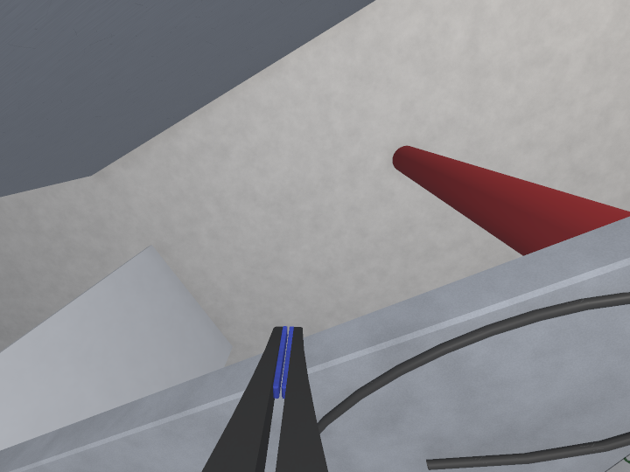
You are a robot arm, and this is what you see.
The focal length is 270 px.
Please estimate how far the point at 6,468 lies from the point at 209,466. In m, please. 0.273 meters
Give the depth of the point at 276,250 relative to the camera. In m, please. 1.126 meters
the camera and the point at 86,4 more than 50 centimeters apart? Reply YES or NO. NO
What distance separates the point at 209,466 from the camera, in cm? 7.6 centimeters
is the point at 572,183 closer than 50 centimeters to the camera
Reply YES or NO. NO
